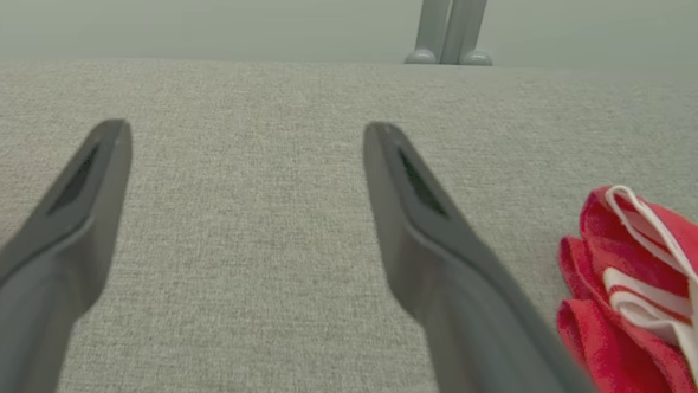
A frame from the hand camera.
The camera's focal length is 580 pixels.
Need depth of the spot at pixel column 334, row 348 from the camera. Report lengths in cm.
Answer:
It's 22.8 cm away.
Along the viewing direction, how far away is the spot at pixel column 451, row 108? Report lengths in cm.
Answer:
Its depth is about 37.7 cm.
Would you say the spot at pixel column 472, row 85 or the spot at pixel column 376, row 302 is farther from the camera?
Answer:
The spot at pixel column 472, row 85 sits farther back.
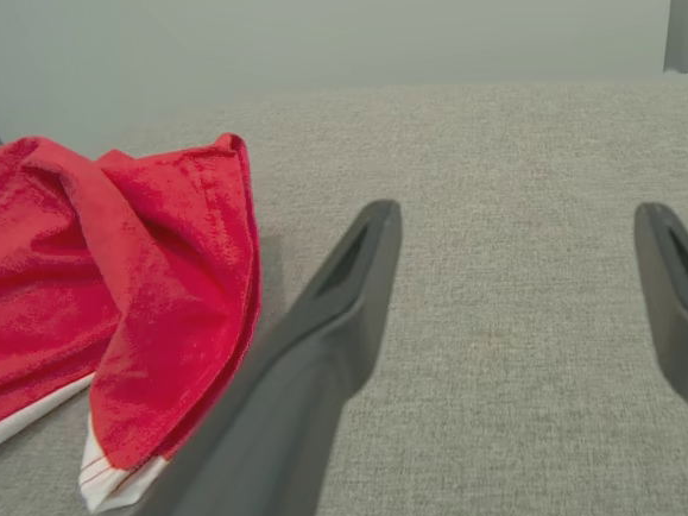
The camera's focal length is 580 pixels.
Need depth of the spot at pixel column 661, row 233 from the camera. Report lengths in cm.
Answer:
It's 8.6 cm away.
Along the viewing direction, how far away is the spot at pixel column 130, row 101? Report lengths in cm.
Answer:
Its depth is about 88.1 cm.
Would you say the spot at pixel column 461, row 384 or the spot at pixel column 307, row 310 is farther from the camera?
Answer:
The spot at pixel column 461, row 384 sits farther back.
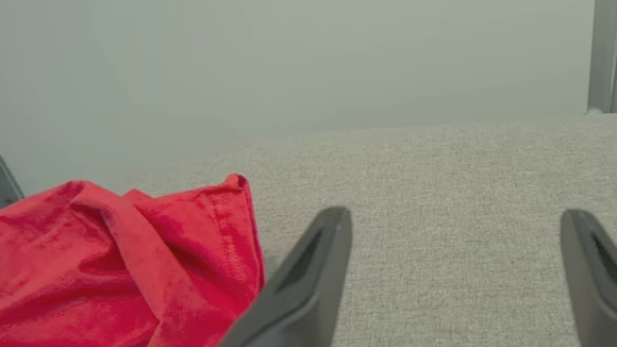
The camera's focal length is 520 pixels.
Need depth of the spot at pixel column 577, row 66 from the camera. Report lengths in cm.
Answer:
It's 68.3 cm away.
Along the viewing direction, how far away is the spot at pixel column 368, row 267? Report lengths in cm.
Answer:
Its depth is about 30.0 cm.
Would you say the spot at pixel column 28, row 36 or the spot at pixel column 581, row 77 is farther from the camera?
Answer:
The spot at pixel column 28, row 36 sits farther back.
